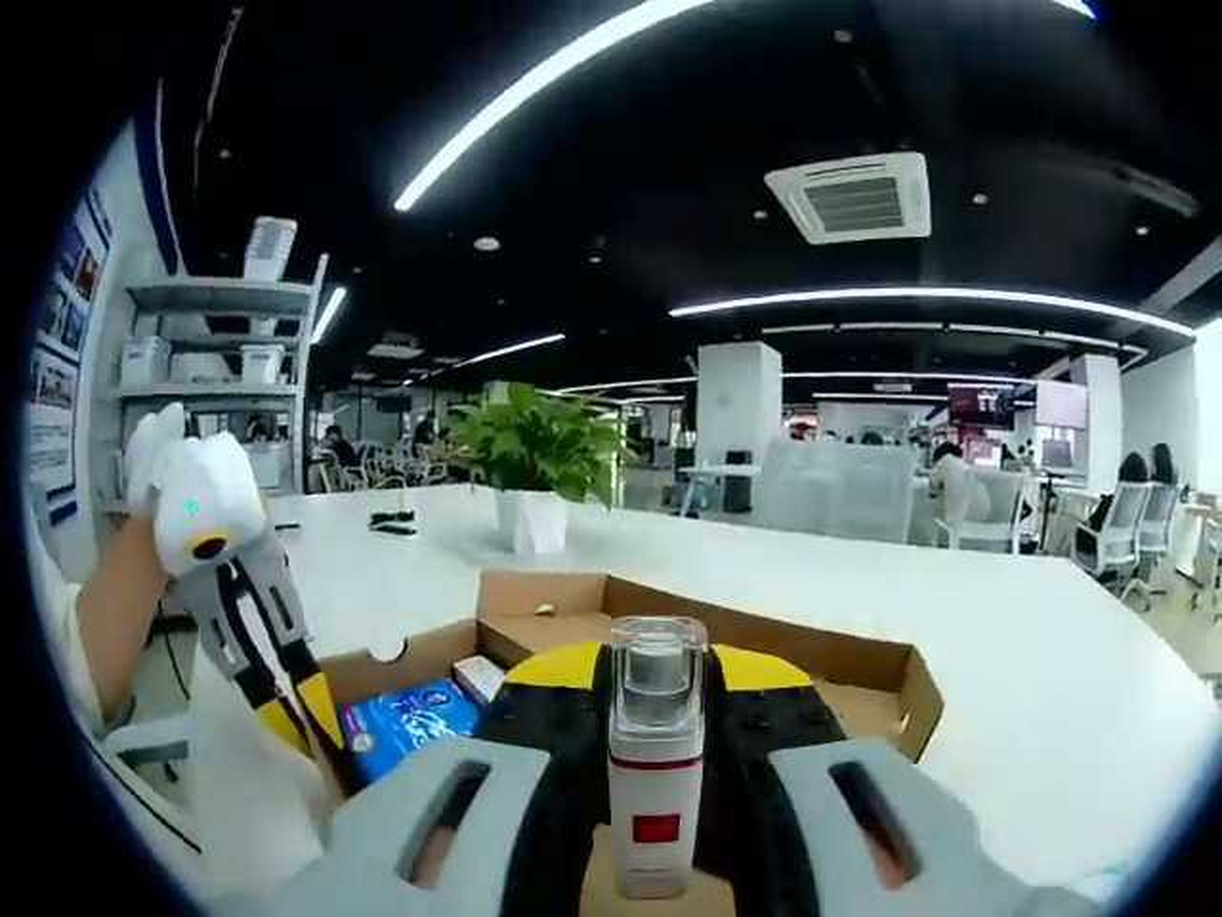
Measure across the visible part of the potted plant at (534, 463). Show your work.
Physical size ~ 26.0 cm
Opposite edges: (493, 486), (610, 421)
Size in pixels = sqrt((610 - 493)**2 + (486 - 421)**2) = 134 px
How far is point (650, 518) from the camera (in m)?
1.19
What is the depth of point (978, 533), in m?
1.65
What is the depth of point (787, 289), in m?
3.48
